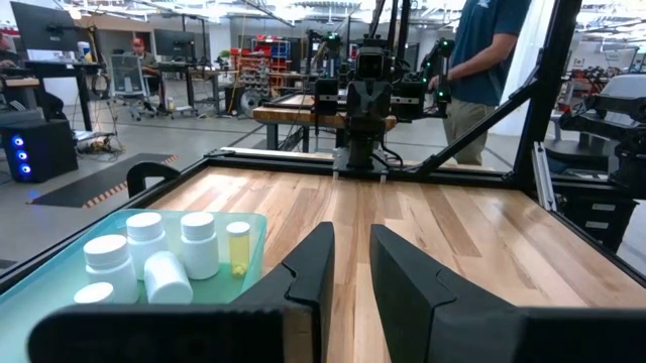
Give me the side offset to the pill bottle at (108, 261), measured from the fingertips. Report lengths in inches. 8.6 in to the left
